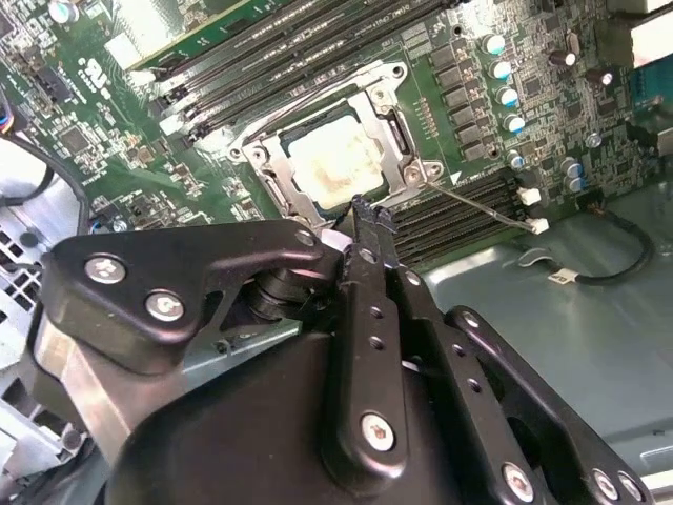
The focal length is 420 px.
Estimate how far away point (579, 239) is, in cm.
22.9
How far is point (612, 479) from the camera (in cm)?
8.0
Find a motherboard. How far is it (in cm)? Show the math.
Position in the image: (192, 113)
Endpoints: (26, 134), (633, 134)
Size in pixels = 633 - 26 = 607 px
Real size ≈ 32.1 cm
Distance = focal length * real size / size in pixels = 420 * 32.1 / 607 = 22.2 cm
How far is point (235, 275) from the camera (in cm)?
9.2
